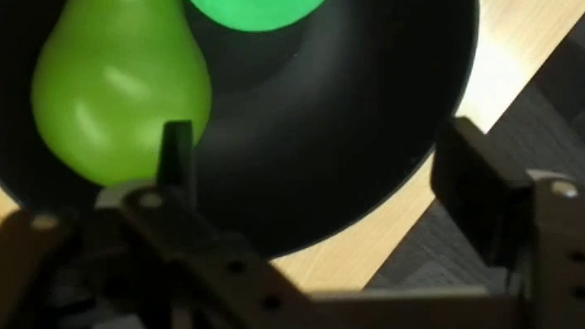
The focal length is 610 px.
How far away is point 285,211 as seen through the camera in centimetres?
25.5

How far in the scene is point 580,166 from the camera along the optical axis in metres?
1.641

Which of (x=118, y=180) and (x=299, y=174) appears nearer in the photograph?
(x=118, y=180)

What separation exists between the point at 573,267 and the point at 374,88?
161 millimetres

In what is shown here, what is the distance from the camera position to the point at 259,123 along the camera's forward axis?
0.272 metres

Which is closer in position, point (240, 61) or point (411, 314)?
point (411, 314)

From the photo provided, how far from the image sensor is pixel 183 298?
0.094 metres

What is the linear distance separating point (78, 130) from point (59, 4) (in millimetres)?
51

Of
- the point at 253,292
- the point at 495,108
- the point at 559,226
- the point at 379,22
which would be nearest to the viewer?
the point at 253,292

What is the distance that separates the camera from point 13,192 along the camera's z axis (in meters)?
0.199

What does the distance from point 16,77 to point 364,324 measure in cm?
16.3

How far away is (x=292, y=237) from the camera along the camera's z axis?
249mm

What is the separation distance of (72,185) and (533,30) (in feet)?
0.713

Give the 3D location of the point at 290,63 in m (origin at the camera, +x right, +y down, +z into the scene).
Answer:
(-0.001, -0.045, 0.265)

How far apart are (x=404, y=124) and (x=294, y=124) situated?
0.053m

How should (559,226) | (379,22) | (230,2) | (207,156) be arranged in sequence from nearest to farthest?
(559,226)
(230,2)
(379,22)
(207,156)

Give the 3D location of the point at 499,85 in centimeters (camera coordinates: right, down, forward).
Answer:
(10.0, -3.9, 30.6)

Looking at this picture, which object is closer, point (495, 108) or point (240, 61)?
point (240, 61)

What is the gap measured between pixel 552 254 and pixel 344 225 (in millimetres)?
152

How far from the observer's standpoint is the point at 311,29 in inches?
10.13

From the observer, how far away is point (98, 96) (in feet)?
0.632

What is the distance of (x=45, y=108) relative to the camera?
0.196 meters

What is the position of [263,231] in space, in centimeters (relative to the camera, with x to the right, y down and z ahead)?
(-1.2, 2.8, 25.1)
